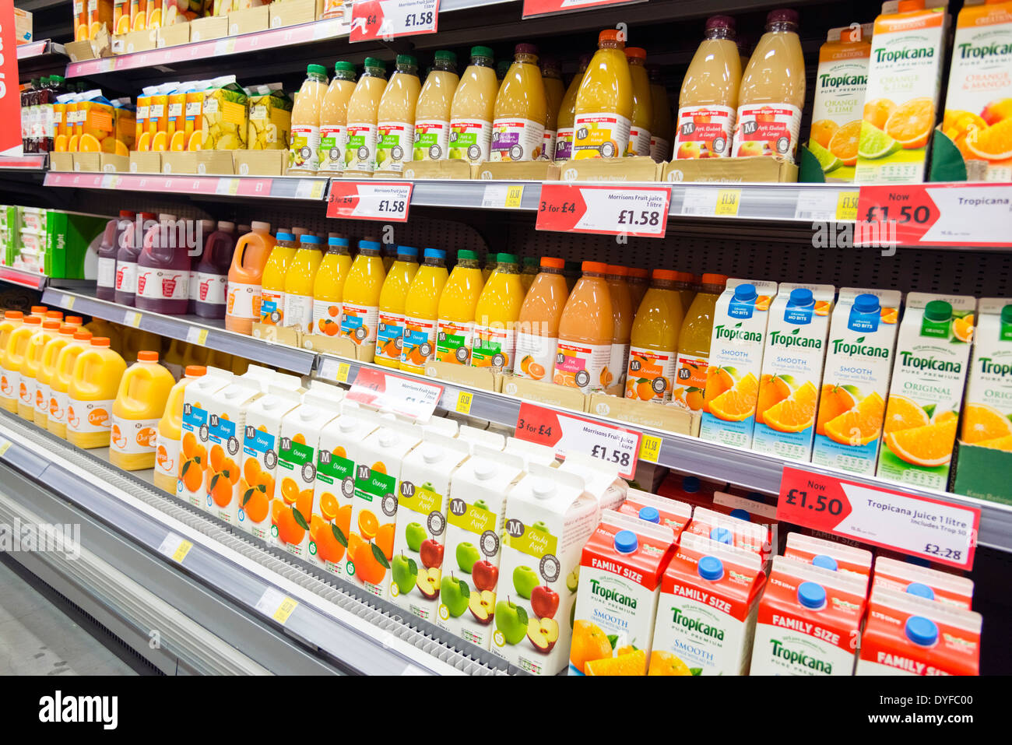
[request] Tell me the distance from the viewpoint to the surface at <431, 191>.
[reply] 50.7 inches.
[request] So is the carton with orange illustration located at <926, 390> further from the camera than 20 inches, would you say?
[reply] Yep.
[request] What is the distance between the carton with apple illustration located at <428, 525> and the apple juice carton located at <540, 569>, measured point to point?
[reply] 7.2 inches.
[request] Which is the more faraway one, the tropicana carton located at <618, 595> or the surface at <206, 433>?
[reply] The surface at <206, 433>.
